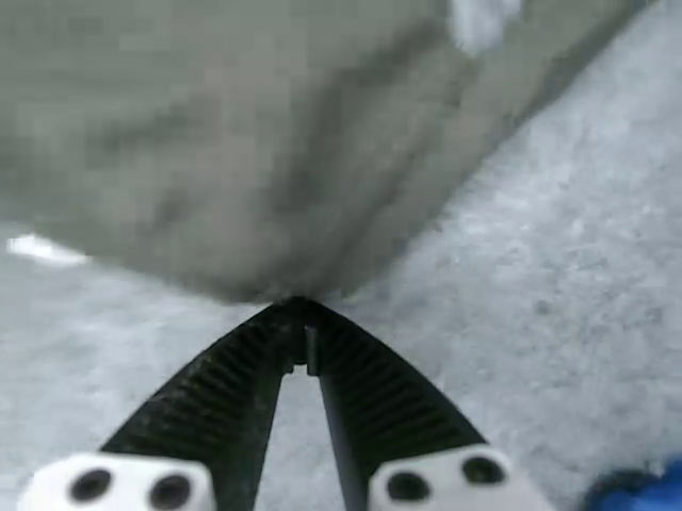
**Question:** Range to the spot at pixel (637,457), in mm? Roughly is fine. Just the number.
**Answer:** 163

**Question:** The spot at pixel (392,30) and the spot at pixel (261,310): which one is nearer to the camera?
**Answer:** spot at pixel (392,30)

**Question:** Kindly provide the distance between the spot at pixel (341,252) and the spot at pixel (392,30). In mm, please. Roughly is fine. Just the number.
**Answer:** 56

